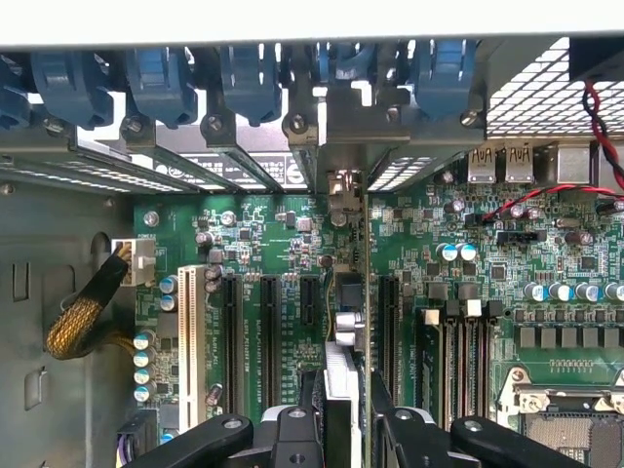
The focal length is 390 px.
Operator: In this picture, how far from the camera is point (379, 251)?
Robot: 20.3 cm, roughly.
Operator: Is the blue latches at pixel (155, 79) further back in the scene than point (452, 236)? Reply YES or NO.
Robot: NO
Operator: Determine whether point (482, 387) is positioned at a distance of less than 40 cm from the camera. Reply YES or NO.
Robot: YES
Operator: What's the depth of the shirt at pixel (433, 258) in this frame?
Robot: I'd need a view that shows the shirt, and this one doesn't.
